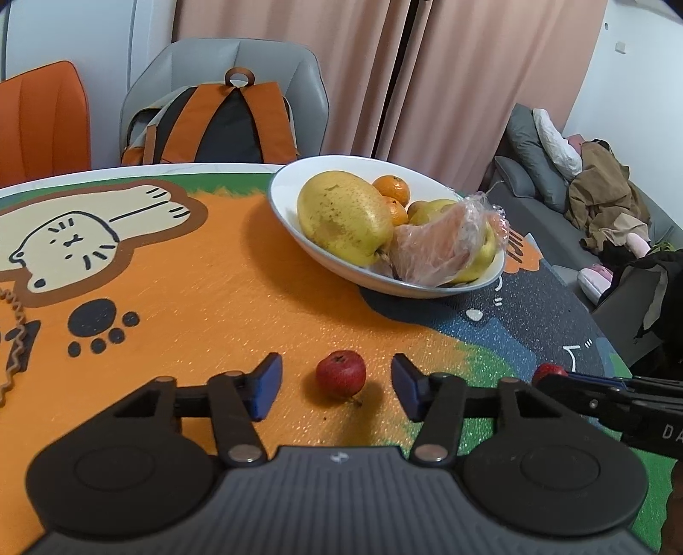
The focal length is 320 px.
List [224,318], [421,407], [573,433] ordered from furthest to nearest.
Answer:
1. [224,318]
2. [421,407]
3. [573,433]

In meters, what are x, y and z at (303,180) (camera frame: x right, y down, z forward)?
(-0.030, -0.094, 0.275)

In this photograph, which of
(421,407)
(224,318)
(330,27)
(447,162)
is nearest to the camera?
(421,407)

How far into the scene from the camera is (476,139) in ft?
5.17

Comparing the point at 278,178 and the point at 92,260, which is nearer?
the point at 92,260

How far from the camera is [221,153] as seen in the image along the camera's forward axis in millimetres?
502

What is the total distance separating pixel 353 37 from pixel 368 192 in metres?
1.33

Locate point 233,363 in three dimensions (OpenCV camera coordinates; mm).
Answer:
(-57, 43, 163)

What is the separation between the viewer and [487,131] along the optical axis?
1556mm

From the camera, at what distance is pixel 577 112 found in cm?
158.7

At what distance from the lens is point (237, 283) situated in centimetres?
20.7

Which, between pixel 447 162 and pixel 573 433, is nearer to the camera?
pixel 573 433

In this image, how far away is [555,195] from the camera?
149.8 centimetres

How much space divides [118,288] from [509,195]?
1930 millimetres

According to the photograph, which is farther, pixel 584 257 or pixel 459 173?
pixel 459 173

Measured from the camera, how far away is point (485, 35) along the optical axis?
1096 mm

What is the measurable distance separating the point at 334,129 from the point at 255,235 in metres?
1.32

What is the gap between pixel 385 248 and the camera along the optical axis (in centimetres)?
20.2

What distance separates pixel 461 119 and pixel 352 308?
166.5cm

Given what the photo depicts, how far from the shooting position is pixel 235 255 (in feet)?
0.74

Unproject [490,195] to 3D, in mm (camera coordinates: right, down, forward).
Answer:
(956, -559, 1769)

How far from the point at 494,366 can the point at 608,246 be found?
1.64 meters

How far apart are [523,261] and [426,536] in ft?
1.17
